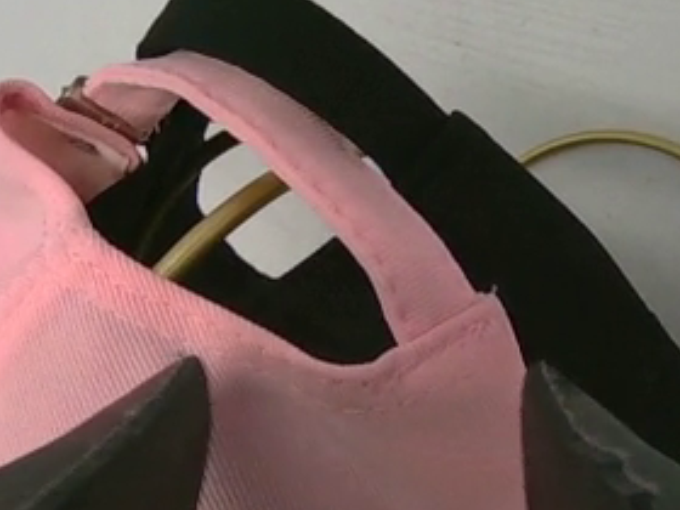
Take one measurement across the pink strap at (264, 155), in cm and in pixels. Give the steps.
Real size: about 7.3 cm
Edges: (145, 61), (460, 309)
Apparent size = sqrt((460 - 145)^2 + (309 - 61)^2) = 401 px
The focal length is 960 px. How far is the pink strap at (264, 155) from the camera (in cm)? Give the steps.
Distance from the camera = focal length * real size / apparent size = 960 * 7.3 / 401 = 17.5 cm
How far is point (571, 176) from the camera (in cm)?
37.2
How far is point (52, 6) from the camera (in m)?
0.575
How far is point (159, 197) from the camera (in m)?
0.207
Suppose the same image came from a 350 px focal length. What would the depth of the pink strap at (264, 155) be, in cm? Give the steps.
Distance from the camera = focal length * real size / apparent size = 350 * 7.3 / 401 = 6.4 cm
